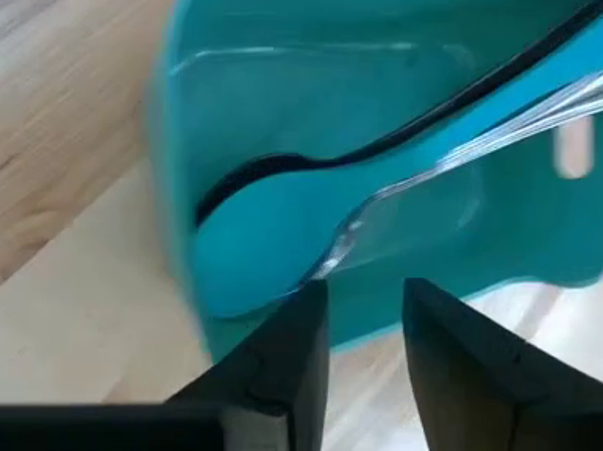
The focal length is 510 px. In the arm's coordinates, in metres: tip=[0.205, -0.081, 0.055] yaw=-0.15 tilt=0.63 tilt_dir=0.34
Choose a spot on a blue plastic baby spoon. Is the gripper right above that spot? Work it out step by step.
Blue plastic baby spoon: pixel (277, 233)
Spot straight below the gripper: (272, 268)
Offset right in the picture ≈ 0.002 m
Offset up in the picture ≈ 0.010 m
Picture right, in the arm's axes = (cos(yaw), sin(yaw)) = (cos(-0.15), sin(-0.15)) = (0.989, -0.149)
Picture up, in the arm's axes = (-sin(yaw), cos(yaw)) = (0.149, 0.989)
Move = offset right × picture right + offset up × picture up = 0.002 × (0.989, -0.149) + 0.010 × (0.149, 0.989) = (0.003, 0.010) m
Goal = tip + move = (0.205, -0.081) + (0.003, 0.010) = (0.208, -0.071) m
Length of the move = √(0.003² + 0.010²) = 0.010 m
Lined up (within 0.02 m)? 0.010 < 0.02, so yes
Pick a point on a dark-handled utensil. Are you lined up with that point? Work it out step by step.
Dark-handled utensil: pixel (499, 77)
Spot straight below the gripper: (272, 268)
Offset right in the picture ≈ 0.066 m
Offset up in the picture ≈ 0.059 m
Picture right, in the arm's axes = (cos(yaw), sin(yaw)) = (cos(-0.15), sin(-0.15)) = (0.989, -0.149)
Picture up, in the arm's axes = (-sin(yaw), cos(yaw)) = (0.149, 0.989)
Move = offset right × picture right + offset up × picture up = 0.066 × (0.989, -0.149) + 0.059 × (0.149, 0.989) = (0.074, 0.049) m
Goal = tip + move = (0.205, -0.081) + (0.074, 0.049) = (0.279, -0.032) m
Length of the move = √(0.074² + 0.049²) = 0.089 m
Lined up (within 0.02 m)? 0.089 ≥ 0.02, so no
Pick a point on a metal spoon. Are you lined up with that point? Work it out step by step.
Metal spoon: pixel (580, 99)
Spot straight below the gripper: (272, 268)
Offset right in the picture ≈ 0.090 m
Offset up in the picture ≈ 0.053 m
Picture right, in the arm's axes = (cos(yaw), sin(yaw)) = (cos(-0.15), sin(-0.15)) = (0.989, -0.149)
Picture up, in the arm's axes = (-sin(yaw), cos(yaw)) = (0.149, 0.989)
Move = offset right × picture right + offset up × picture up = 0.090 × (0.989, -0.149) + 0.053 × (0.149, 0.989) = (0.097, 0.039) m
Goal = tip + move = (0.205, -0.081) + (0.097, 0.039) = (0.302, -0.042) m
Length of the move = √(0.097² + 0.039²) = 0.105 m
Lined up (within 0.02 m)? 0.105 ≥ 0.02, so no
